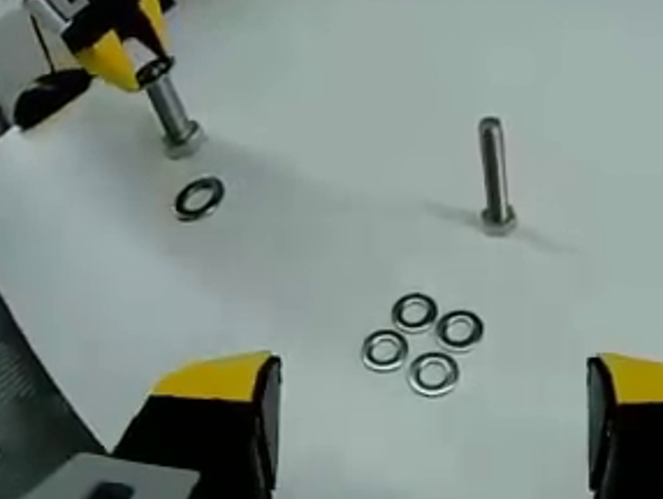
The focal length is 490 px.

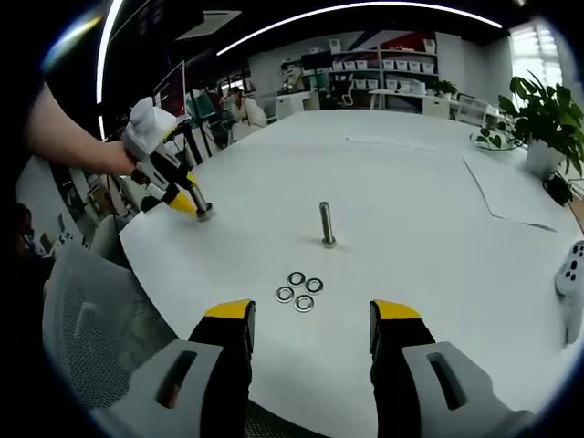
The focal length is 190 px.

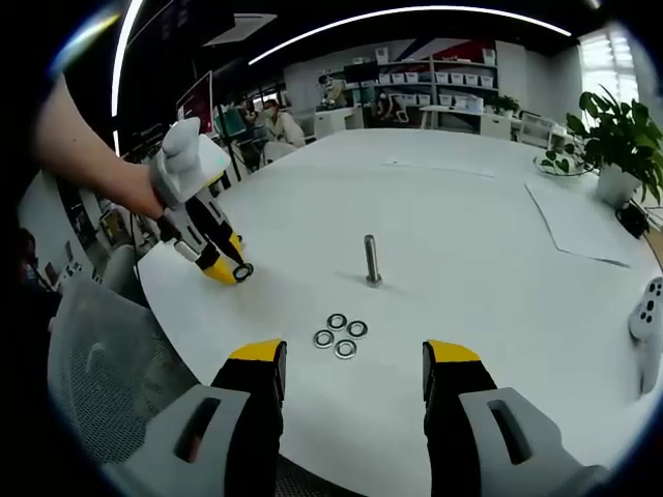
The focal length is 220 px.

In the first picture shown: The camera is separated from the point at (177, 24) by 0.57 m.
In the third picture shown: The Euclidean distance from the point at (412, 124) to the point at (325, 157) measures 4.69 m.
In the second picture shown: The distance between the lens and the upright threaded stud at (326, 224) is 0.21 m.
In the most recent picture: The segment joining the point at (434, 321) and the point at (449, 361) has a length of 0.11 m.
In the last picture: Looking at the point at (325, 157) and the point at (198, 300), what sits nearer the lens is the point at (198, 300).
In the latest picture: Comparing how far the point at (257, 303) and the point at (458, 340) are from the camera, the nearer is the point at (458, 340).
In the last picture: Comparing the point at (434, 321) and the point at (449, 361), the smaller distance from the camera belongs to the point at (449, 361).
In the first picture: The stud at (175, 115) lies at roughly 0.33 m from the camera.
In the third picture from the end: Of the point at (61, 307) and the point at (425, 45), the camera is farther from the point at (425, 45).
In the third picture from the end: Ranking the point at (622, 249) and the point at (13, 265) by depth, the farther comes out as the point at (13, 265).
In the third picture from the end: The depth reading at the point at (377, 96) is 0.33 m.
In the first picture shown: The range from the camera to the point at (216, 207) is 0.30 m.
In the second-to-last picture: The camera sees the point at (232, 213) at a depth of 0.33 m.
